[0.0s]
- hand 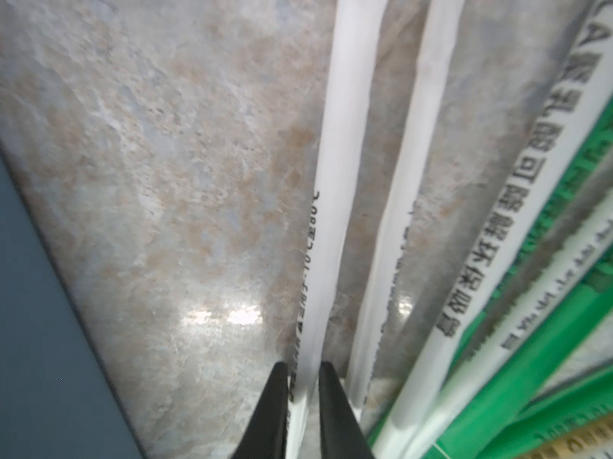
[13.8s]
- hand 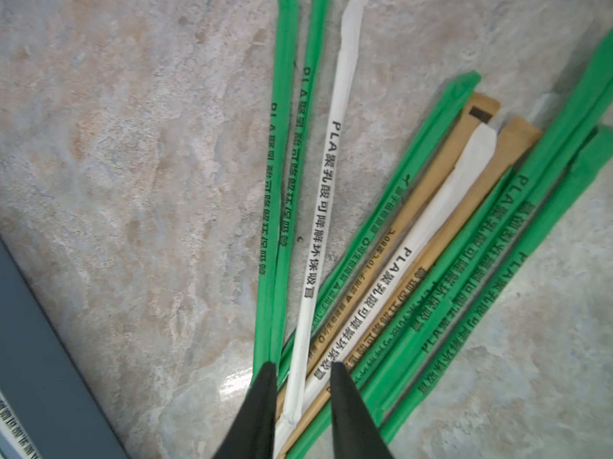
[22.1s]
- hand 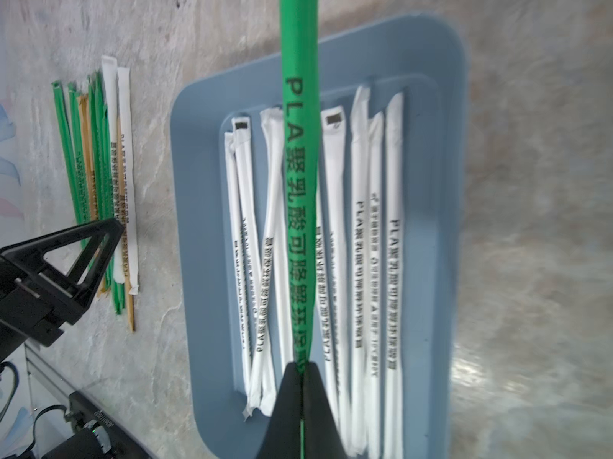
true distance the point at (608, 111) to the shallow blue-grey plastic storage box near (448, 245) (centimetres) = 9
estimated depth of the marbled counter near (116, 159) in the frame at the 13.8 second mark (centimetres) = 17
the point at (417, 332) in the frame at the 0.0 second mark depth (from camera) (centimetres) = 9
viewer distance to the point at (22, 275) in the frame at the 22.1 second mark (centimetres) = 19
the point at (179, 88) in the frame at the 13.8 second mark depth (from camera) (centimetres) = 15
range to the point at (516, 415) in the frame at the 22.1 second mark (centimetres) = 14
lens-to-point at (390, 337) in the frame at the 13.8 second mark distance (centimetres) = 15
